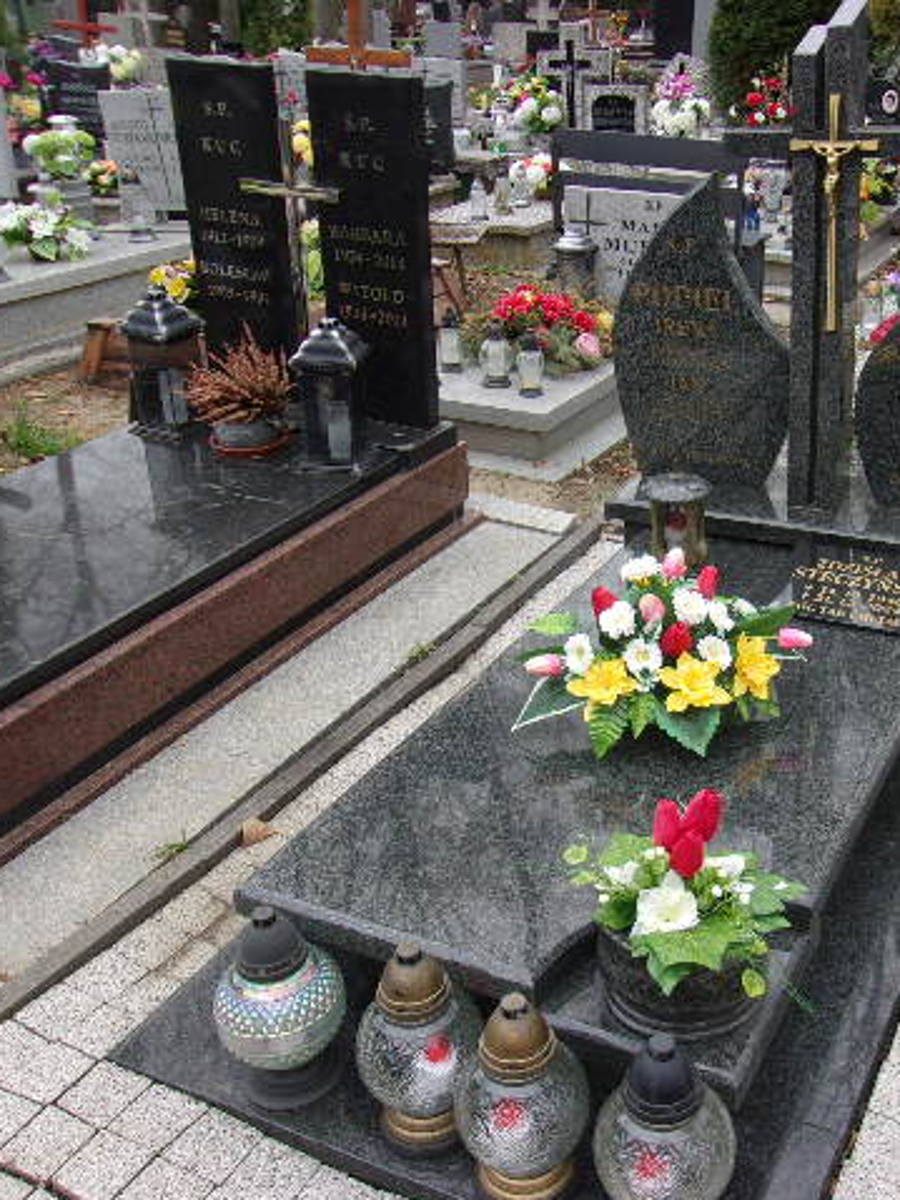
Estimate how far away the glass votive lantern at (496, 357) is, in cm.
456.4
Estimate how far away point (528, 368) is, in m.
4.19
